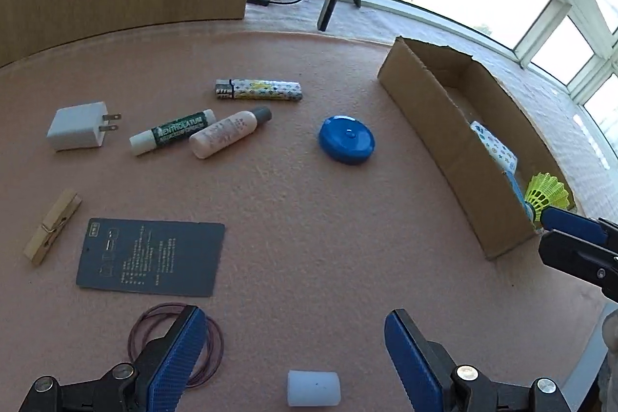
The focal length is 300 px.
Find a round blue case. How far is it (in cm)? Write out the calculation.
Position in the image: (347, 140)
Opposite edges: (320, 127), (372, 153)
Apparent size = sqrt((372 - 320)^2 + (153 - 127)^2) = 58 px
Real size: about 4.9 cm
Depth = focal length * real size / apparent size = 300 * 4.9 / 58 = 25.3 cm
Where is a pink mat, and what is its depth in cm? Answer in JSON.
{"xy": [294, 238], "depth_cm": 20.6}
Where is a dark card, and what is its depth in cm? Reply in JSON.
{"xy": [151, 257], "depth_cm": 17.5}
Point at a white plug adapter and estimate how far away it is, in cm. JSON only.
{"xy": [80, 125], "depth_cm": 17.9}
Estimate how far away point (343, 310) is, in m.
0.191
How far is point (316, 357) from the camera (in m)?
0.174
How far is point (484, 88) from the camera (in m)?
0.334
